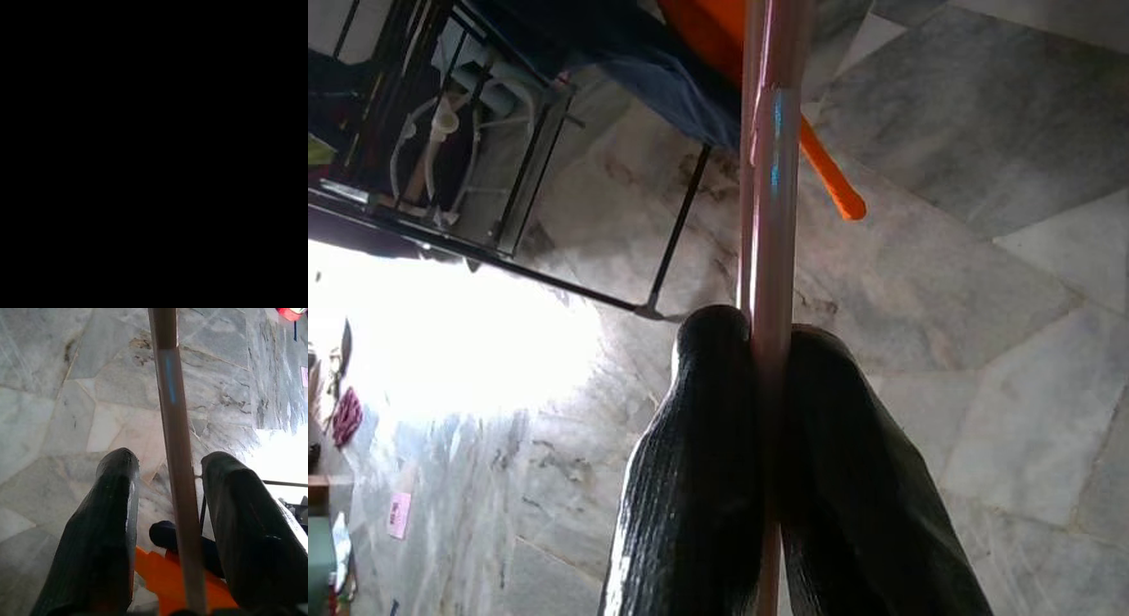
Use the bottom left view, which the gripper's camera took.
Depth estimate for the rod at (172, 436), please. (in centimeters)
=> About 9.3 centimeters
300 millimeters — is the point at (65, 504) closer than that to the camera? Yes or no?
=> No
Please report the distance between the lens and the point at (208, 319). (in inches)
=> About 46.0 inches
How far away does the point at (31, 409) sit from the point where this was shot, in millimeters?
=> About 738 millimeters
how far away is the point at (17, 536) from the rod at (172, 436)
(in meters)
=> About 0.752 meters
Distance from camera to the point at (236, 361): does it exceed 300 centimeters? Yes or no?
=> No
